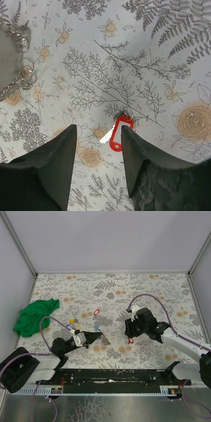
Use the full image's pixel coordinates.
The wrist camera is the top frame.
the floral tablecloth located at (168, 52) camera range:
20.2 cm.
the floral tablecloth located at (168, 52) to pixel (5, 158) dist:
27.9 cm.
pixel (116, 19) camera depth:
20.9 cm.
